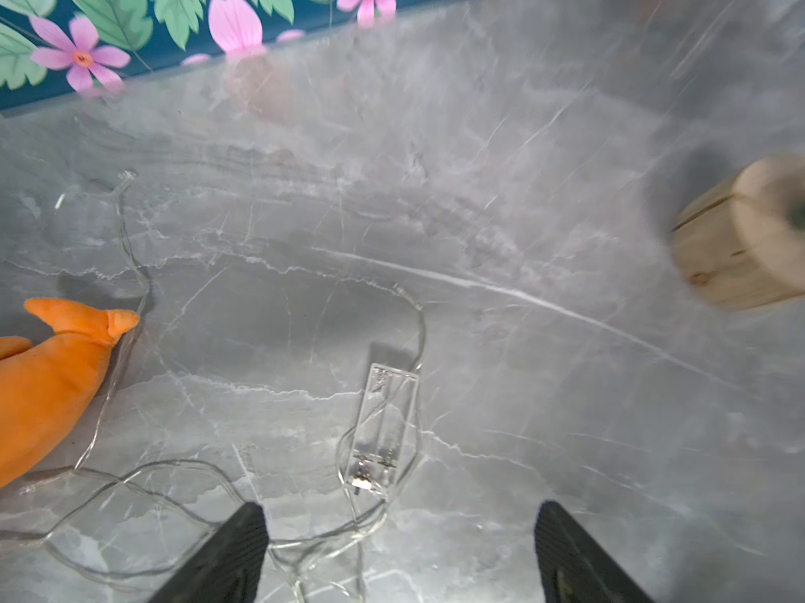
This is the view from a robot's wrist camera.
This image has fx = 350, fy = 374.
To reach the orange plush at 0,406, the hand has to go left.
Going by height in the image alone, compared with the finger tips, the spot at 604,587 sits lower.
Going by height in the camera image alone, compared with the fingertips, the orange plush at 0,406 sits higher.
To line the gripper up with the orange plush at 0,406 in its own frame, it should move 22.3 centimeters left and 4.0 centimeters down.
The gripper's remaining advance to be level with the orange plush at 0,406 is 9.1 centimeters.
